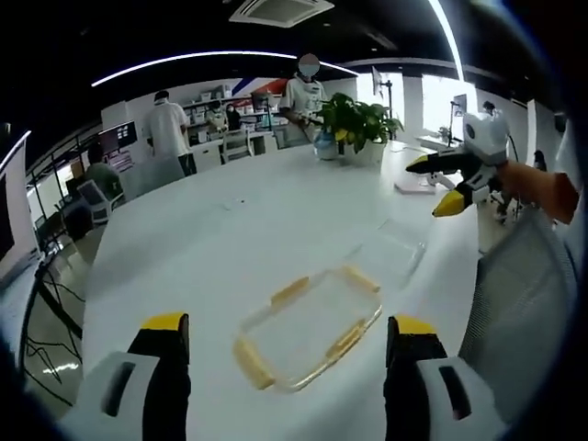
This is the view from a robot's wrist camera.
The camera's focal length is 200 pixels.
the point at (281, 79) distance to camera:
5043 mm
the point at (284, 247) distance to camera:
364 mm
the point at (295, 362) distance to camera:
181 mm
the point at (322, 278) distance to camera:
289 mm
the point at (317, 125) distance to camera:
1343 mm
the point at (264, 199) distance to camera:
561 mm
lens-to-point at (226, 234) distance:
417 mm
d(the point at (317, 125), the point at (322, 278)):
1368 mm
